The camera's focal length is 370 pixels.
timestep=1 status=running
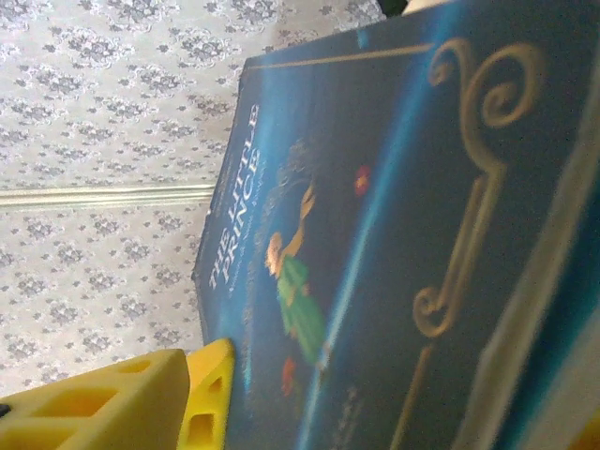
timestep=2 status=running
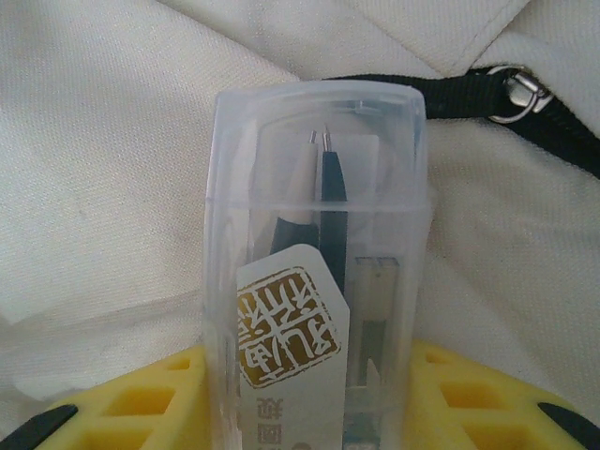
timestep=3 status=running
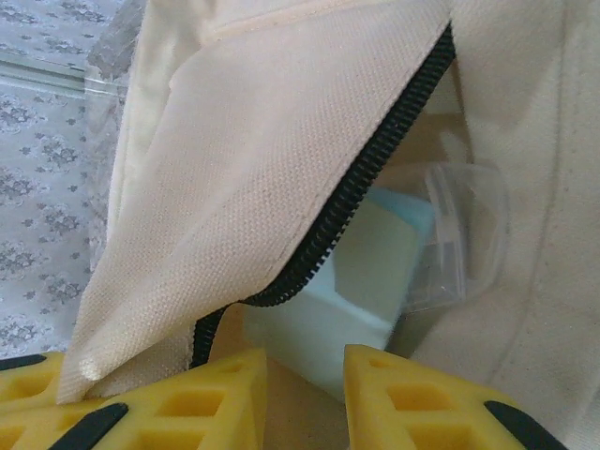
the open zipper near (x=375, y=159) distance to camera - 7 cm
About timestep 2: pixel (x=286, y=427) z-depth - 7 cm
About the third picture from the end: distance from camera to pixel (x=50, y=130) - 57 cm
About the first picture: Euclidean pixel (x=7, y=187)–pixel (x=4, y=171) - 7 cm
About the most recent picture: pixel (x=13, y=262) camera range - 56 cm
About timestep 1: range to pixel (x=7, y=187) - 72 cm
